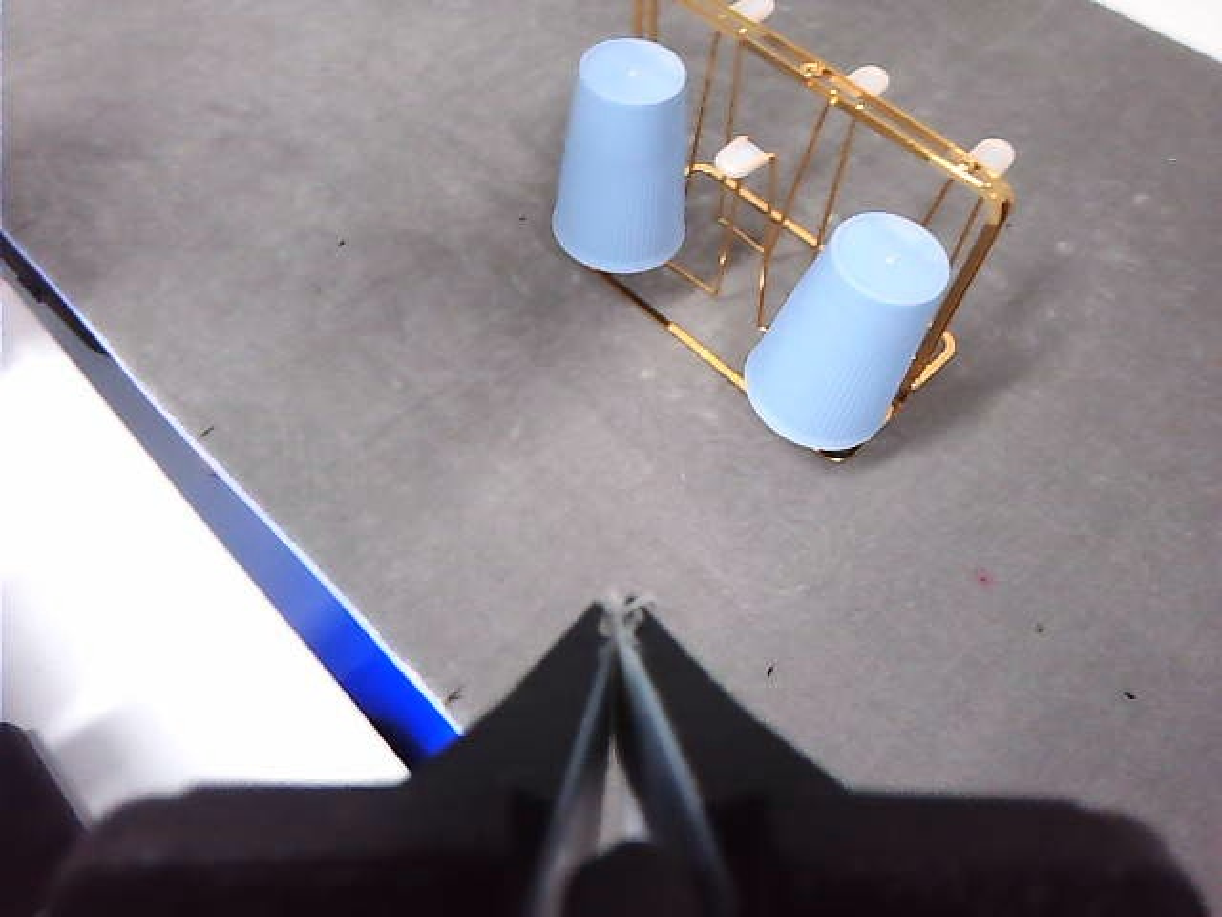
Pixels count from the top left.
Edge to edge, how wide is the ribbed blue plastic cup @ (x=617, y=218)? Reply in plain English. Answer: The width of the ribbed blue plastic cup @ (x=617, y=218) is 6.5 centimetres.
real length of the ribbed blue plastic cup @ (x=617, y=218)? Reply in plain English. Answer: The estimate for the length of the ribbed blue plastic cup @ (x=617, y=218) is 12.2 centimetres.
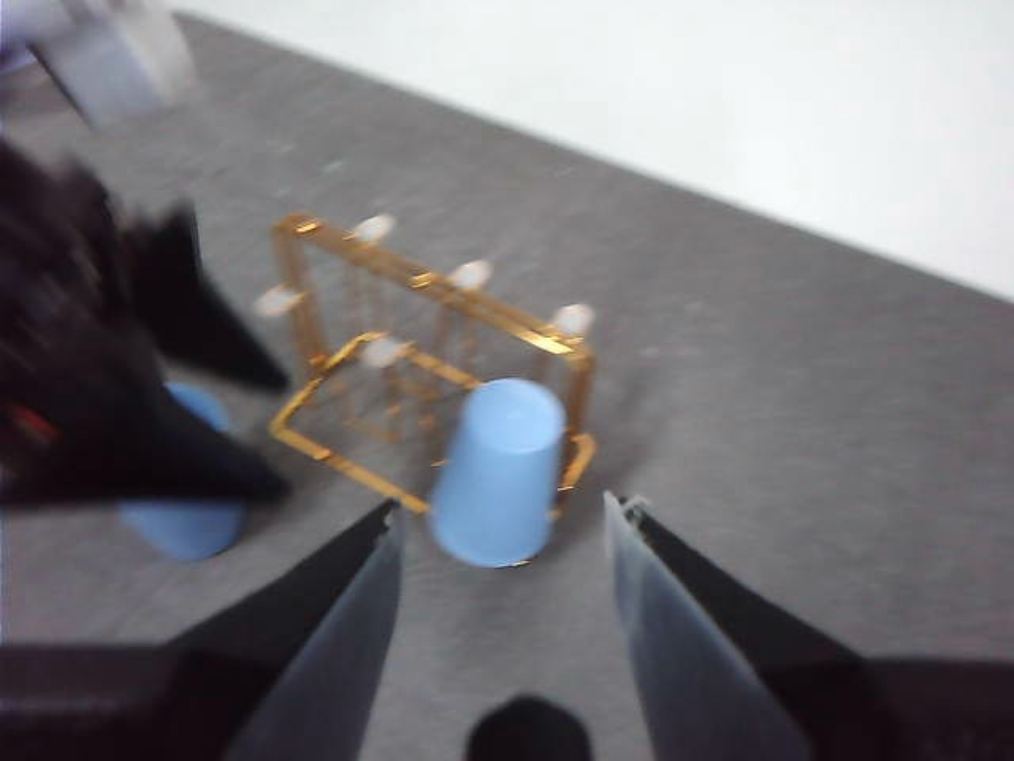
Edge to edge, how wide is the pale blue cup @ (x=495, y=492)? Reply in plain English. Answer: The width of the pale blue cup @ (x=495, y=492) is 6.9 centimetres.
